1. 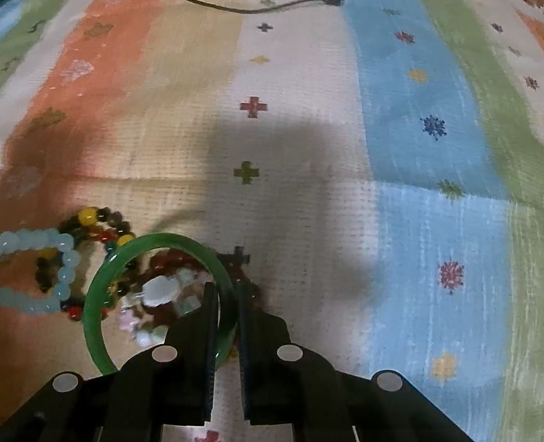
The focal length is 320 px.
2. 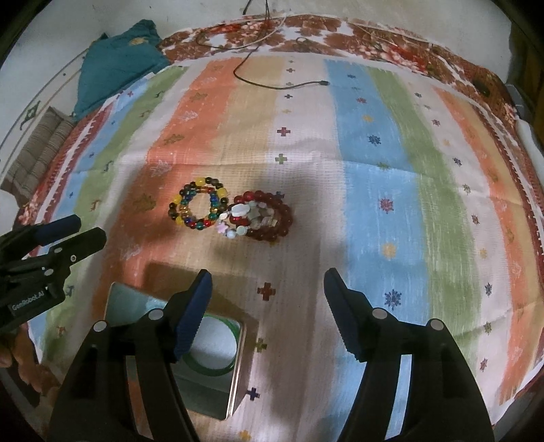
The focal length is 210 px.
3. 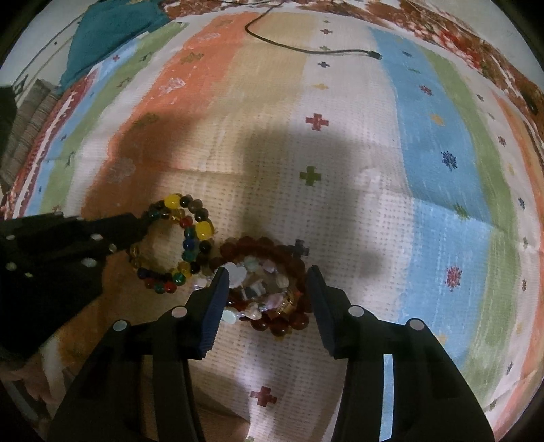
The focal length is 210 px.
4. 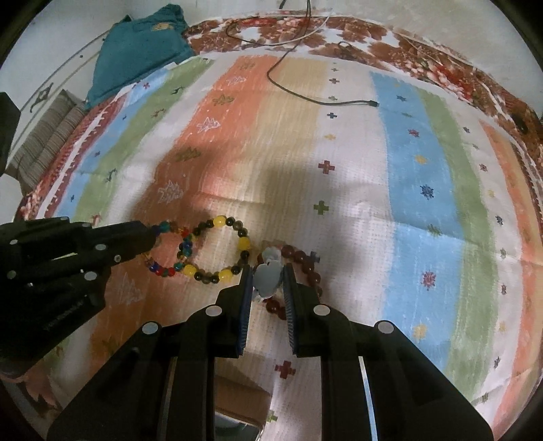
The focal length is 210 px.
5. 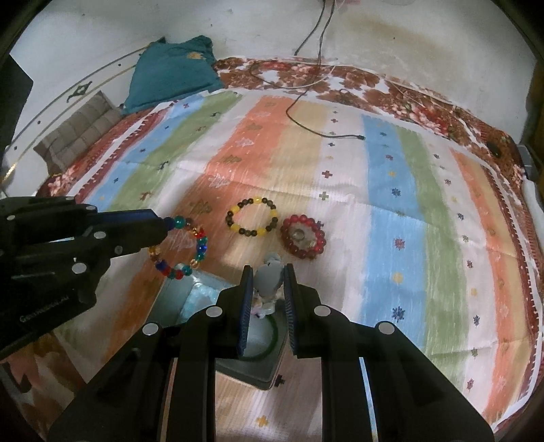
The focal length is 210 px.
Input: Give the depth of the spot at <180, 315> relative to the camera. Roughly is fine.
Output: 23 cm.
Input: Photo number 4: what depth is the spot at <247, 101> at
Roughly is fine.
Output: 31 cm.
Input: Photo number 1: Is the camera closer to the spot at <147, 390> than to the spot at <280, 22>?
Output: Yep.
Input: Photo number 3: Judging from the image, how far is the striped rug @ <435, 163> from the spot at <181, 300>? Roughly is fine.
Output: 25 cm.
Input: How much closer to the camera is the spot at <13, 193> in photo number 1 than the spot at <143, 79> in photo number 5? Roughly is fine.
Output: 41 cm.
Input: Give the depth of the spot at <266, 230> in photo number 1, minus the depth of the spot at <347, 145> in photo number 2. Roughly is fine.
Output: -8 cm.
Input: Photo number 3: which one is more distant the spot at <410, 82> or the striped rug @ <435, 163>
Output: The spot at <410, 82>.
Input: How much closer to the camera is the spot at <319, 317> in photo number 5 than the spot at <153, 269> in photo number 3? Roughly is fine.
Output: 7 cm.
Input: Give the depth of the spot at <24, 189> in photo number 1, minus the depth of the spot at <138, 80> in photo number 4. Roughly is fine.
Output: -22 cm.
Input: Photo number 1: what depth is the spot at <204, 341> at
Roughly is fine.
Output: 8 cm.
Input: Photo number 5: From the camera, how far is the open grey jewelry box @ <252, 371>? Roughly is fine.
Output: 20 cm.
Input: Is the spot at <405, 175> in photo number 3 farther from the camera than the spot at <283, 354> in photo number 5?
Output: Nope.
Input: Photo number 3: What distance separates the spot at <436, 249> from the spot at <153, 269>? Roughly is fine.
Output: 23 cm.
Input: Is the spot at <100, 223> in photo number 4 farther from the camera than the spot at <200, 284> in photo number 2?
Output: Yep.
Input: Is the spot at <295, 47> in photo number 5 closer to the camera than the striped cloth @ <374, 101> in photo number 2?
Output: Nope.
